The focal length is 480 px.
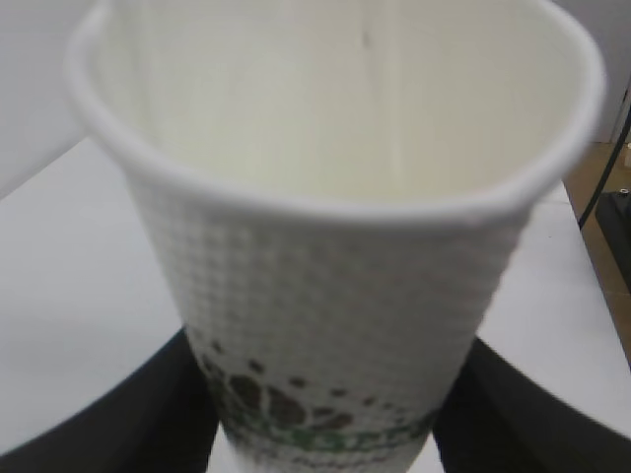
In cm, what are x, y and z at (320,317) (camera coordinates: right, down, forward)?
(0.1, 1.2, 6.2)

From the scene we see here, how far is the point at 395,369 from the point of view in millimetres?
71

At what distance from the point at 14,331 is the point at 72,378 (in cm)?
7.7

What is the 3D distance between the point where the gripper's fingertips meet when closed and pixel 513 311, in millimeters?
287

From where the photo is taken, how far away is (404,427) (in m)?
0.087

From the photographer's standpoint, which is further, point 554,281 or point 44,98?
point 44,98

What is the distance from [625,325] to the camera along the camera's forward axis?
34.8 centimetres

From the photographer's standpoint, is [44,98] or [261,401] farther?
[44,98]

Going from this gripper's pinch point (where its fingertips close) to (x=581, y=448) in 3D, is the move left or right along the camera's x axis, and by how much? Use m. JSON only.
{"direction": "right", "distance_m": 0.033}

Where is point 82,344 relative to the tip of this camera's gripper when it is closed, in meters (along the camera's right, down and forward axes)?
(-0.171, 0.058, 0.234)

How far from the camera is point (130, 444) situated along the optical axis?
0.221ft

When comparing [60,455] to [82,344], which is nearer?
[60,455]

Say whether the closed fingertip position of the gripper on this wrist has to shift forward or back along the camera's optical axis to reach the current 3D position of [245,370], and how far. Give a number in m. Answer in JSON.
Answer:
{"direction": "back", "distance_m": 0.046}

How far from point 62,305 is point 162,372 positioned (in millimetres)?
348

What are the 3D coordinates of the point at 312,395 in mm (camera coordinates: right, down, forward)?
(-1, 26, 73)

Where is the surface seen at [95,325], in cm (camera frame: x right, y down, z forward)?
(-16.7, 8.0, 37.0)

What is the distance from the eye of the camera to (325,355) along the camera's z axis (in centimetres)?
6.7

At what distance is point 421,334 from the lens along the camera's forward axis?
68 millimetres

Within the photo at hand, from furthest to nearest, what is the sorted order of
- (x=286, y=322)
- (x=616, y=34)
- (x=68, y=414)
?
(x=616, y=34) > (x=68, y=414) > (x=286, y=322)

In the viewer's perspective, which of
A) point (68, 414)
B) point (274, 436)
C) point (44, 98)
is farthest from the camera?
point (44, 98)

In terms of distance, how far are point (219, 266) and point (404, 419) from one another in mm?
46

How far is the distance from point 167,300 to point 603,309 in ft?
1.089

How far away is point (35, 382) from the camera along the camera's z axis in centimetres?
32.8

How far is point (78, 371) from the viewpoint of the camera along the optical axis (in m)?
0.336

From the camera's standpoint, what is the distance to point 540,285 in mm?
387

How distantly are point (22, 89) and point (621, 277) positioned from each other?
623mm

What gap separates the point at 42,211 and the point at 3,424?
0.257m
